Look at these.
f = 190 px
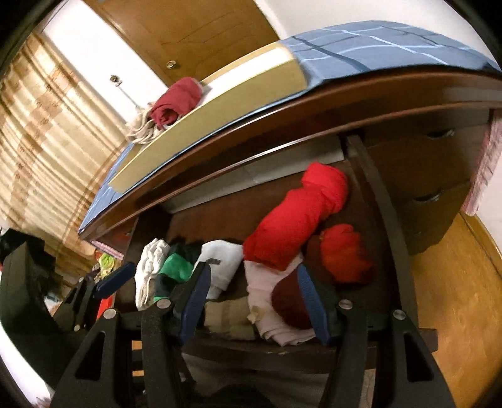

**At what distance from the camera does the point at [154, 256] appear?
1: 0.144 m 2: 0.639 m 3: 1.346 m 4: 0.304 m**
4

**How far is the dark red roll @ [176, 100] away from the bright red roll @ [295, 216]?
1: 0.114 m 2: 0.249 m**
2

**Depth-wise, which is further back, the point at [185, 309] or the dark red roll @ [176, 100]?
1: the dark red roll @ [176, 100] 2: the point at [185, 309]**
1

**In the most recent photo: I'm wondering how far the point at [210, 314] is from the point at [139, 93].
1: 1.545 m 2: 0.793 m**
1

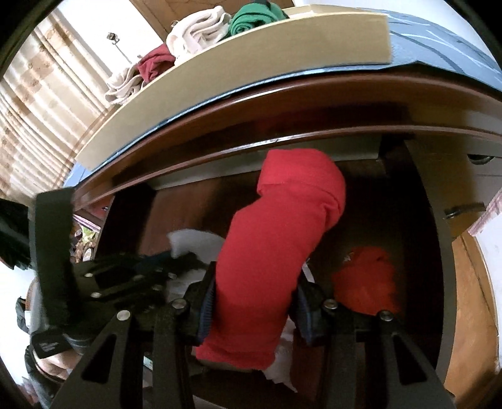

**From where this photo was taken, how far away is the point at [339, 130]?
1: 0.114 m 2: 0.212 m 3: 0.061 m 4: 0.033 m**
1

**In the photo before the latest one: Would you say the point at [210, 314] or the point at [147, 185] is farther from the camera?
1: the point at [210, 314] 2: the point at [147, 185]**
2

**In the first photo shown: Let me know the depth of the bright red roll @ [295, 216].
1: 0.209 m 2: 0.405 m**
1

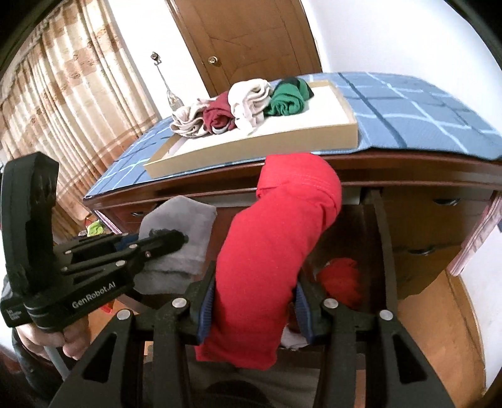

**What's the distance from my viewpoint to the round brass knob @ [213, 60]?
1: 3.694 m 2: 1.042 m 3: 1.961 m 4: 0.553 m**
2

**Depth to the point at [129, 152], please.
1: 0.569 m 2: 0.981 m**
1

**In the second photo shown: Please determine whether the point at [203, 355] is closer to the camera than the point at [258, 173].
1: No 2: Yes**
2

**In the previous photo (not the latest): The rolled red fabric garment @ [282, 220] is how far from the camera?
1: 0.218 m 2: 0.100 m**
2

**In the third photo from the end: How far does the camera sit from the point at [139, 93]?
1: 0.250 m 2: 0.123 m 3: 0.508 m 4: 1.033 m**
4

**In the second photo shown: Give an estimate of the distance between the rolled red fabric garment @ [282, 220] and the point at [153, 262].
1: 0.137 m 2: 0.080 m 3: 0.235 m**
1

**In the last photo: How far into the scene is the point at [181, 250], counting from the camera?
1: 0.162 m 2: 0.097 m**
1

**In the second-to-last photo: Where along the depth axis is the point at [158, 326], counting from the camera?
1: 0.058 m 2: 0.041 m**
1

